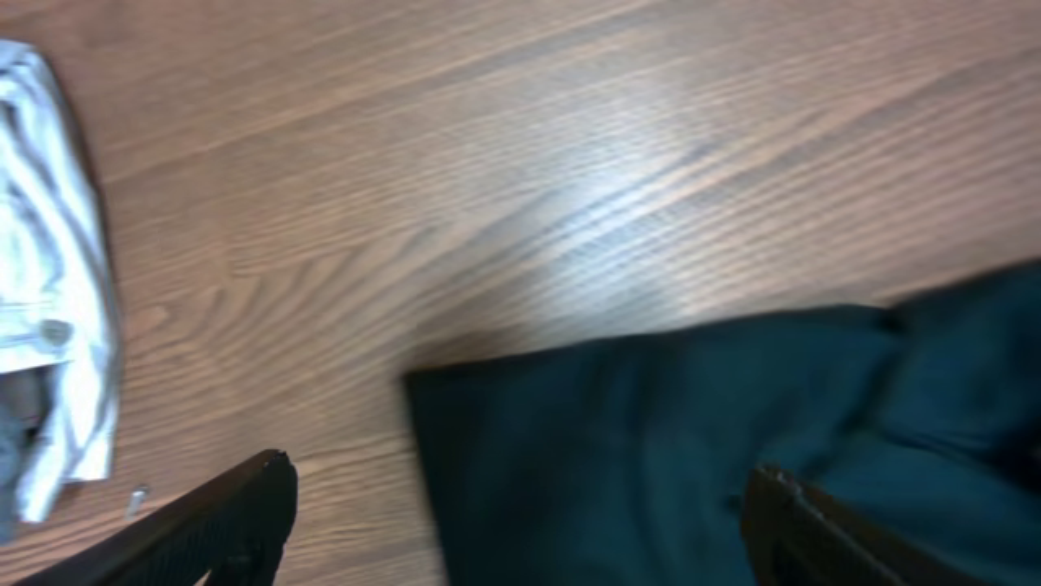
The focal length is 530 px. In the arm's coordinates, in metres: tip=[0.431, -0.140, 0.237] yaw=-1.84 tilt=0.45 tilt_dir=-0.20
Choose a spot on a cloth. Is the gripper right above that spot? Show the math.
Cloth: at (59, 332)
Going straight down, the gripper lands at: (533, 344)
Gap right in the image: about -0.289 m
Gap up in the image: about 0.005 m
Image right, in the arm's axes = (cos(yaw), sin(yaw)) = (cos(-1.84), sin(-1.84)) = (-0.266, -0.964)
Image up, in the arm's axes = (-sin(yaw), cos(yaw)) = (0.964, -0.266)
Move = gap right * image right + gap up * image up = -0.289 * (-0.266, -0.964) + 0.005 * (0.964, -0.266) = (0.082, 0.277) m
Goal = tip + move = (0.431, -0.140) + (0.082, 0.277) = (0.513, 0.137) m
Distance to move = sqrt(0.082^2 + 0.277^2) = 0.289 m
Lined up (within 0.02 m)? 0.289 >= 0.02, so no
